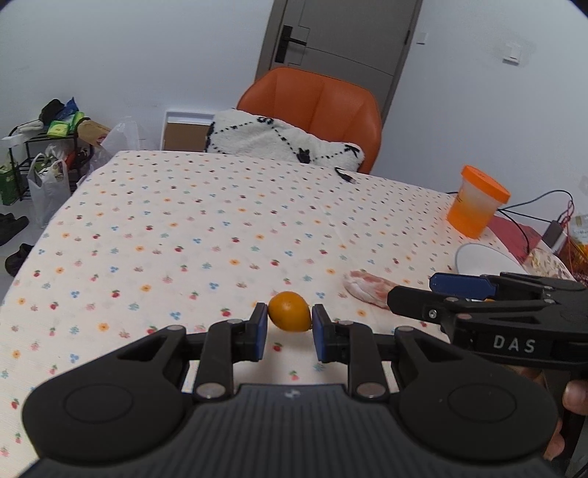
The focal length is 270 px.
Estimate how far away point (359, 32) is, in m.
1.239
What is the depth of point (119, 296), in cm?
17.8
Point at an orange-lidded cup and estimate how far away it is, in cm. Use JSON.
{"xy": [478, 199], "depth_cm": 37.5}
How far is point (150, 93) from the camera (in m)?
1.259
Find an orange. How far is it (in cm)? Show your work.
Pixel: (289, 311)
Edge pixels: (289, 291), (289, 331)
Size in pixels = 331 - 291 = 40 px
True size ≈ 2.3 cm
Distance from the camera = focal length * true size / size in pixels = 270 * 2.3 / 40 = 15.5 cm
